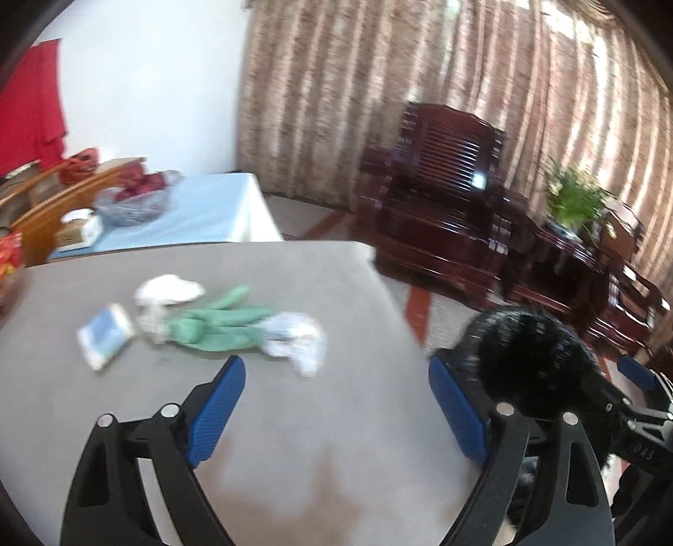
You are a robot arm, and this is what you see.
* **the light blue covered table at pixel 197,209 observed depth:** 0.58 metres
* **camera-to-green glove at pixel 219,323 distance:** 0.28 metres
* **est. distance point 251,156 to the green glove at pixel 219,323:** 2.36 metres
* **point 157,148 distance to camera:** 1.38 metres
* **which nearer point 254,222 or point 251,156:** point 254,222
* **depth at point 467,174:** 1.43 metres
